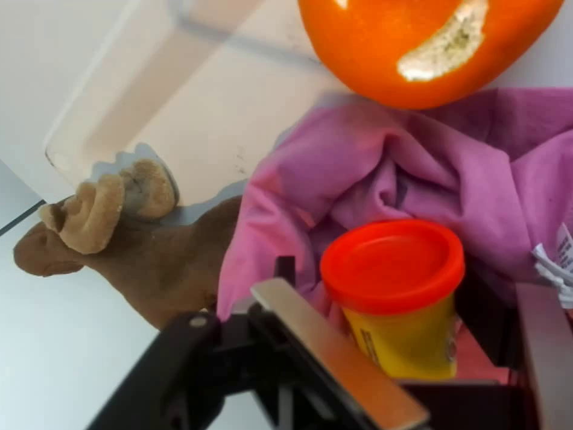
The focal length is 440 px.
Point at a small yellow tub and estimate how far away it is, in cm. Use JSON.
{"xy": [403, 344], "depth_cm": 13.9}
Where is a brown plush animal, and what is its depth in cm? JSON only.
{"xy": [168, 266], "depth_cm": 24.0}
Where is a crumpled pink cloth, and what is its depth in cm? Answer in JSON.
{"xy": [452, 157], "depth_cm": 16.3}
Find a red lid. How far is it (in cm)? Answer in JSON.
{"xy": [391, 266], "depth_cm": 14.4}
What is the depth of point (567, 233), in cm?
15.8
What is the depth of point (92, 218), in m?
0.23
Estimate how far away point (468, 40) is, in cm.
11.3
